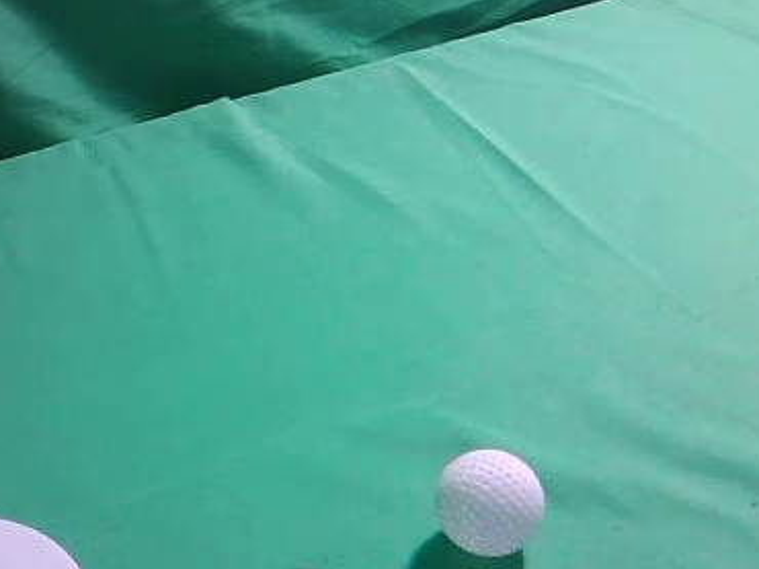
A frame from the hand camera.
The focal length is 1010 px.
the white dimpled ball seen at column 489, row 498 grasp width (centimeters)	3.8
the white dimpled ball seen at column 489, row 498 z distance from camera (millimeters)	364
